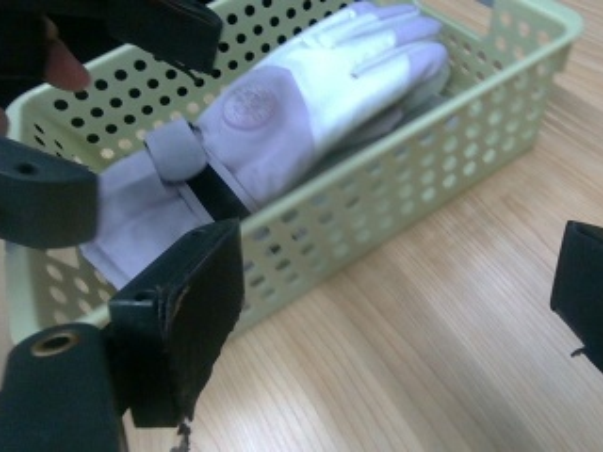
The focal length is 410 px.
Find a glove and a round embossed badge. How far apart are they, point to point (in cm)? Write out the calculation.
Glove: pixel (358, 68), depth: about 23.0 cm
Round embossed badge: pixel (251, 102), depth: about 22.8 cm
Difference in the image plane: about 6.3 cm
Depth difference = 23.0 - 22.8 = 0.2 cm
Total distance = sqrt(difference in the image plane^2 + depth difference^2) = sqrt(6.3^2 + 0.2^2) = 6.3 cm
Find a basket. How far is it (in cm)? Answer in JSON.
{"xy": [345, 211], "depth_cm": 20.1}
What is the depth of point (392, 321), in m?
0.22
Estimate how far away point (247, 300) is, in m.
0.21
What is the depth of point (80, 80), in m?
0.17
